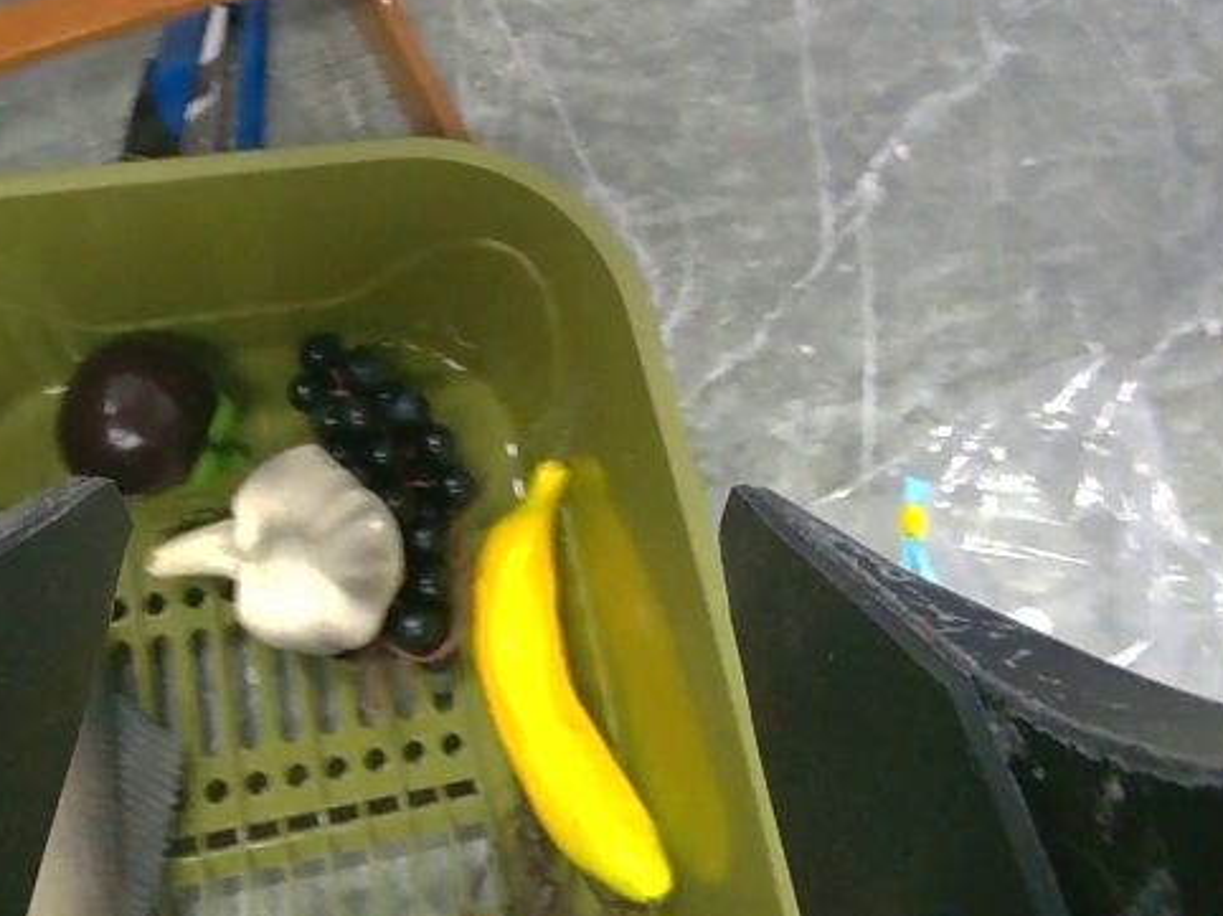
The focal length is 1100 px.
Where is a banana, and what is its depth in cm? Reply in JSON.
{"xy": [582, 795], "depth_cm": 39.0}
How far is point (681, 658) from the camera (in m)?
0.36
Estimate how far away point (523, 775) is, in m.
0.41
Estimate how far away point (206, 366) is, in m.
0.47
